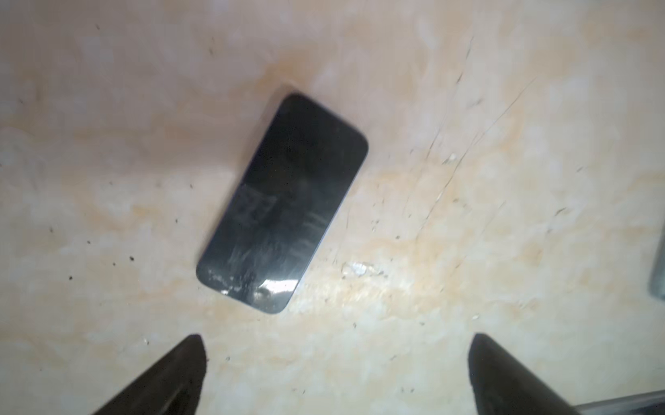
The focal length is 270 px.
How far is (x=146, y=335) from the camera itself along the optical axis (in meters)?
0.207

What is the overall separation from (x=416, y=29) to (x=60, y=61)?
0.246 metres

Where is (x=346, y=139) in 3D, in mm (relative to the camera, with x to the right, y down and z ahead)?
(11, -48, 202)

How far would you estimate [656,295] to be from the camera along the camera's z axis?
0.289 meters

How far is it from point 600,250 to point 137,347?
16.63 inches

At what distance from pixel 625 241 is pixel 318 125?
0.332m

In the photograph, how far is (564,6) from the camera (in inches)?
8.83

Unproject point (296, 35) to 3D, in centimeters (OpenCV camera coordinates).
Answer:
(-2.6, -11.7, 19.3)

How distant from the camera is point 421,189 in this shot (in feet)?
0.745

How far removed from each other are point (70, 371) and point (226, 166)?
0.177 m

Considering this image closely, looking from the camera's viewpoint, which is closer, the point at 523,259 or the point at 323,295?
the point at 323,295

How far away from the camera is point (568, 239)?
0.854 ft

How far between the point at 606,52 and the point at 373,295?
0.970 feet

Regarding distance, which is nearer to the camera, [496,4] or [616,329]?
[496,4]

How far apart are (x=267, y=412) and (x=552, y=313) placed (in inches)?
11.11

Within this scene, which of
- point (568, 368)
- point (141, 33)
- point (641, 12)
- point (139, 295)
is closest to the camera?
point (141, 33)

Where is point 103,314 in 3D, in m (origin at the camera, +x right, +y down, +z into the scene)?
(-0.164, 0.071, 0.200)

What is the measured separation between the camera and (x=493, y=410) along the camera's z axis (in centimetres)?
8.3

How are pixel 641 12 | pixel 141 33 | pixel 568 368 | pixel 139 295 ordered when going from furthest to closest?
pixel 568 368, pixel 641 12, pixel 139 295, pixel 141 33

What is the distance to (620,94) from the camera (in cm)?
24.7

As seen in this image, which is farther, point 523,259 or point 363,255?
point 523,259

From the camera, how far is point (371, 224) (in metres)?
0.224

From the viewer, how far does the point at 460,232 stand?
0.785 feet
